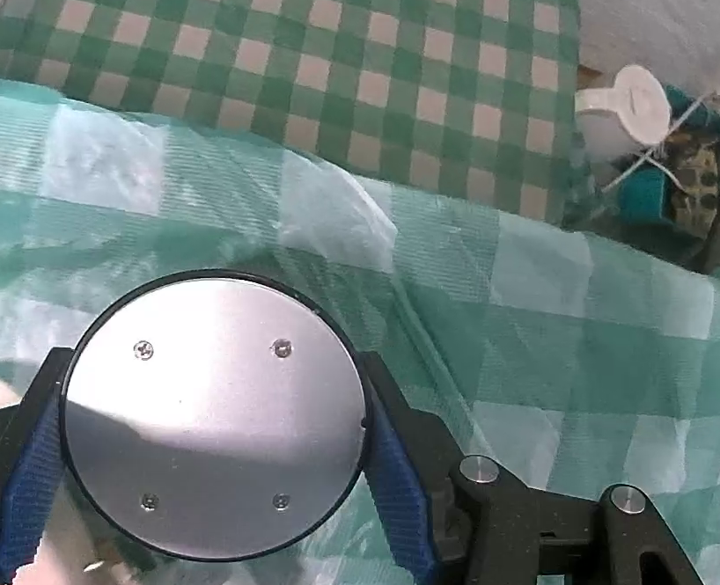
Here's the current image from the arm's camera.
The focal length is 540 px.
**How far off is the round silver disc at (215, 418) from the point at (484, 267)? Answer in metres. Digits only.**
0.094

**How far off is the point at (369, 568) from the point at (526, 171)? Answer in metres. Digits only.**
0.455

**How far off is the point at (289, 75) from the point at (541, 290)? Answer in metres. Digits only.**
0.396

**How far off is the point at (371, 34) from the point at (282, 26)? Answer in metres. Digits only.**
0.090

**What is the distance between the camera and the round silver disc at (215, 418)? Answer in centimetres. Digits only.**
9.4

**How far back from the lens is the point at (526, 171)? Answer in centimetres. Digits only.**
52.7

